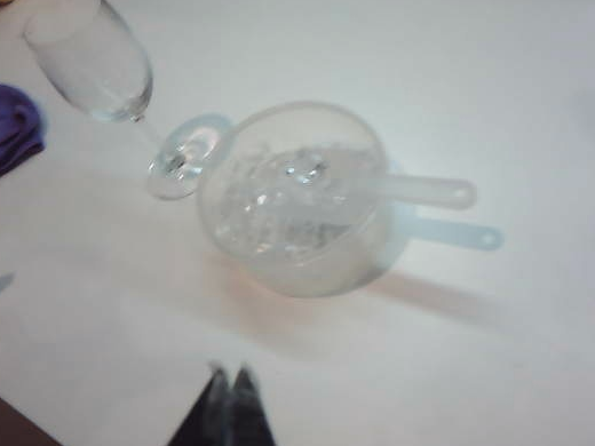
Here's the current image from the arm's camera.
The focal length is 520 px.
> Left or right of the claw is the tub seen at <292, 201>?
right
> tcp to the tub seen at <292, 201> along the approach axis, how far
27.5 centimeters
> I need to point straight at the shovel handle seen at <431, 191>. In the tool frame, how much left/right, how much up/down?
right: 12.2 centimeters / down: 14.5 centimeters
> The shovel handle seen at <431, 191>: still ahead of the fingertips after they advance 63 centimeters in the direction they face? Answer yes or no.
no
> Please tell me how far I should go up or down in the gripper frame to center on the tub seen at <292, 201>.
down: 14.8 centimeters
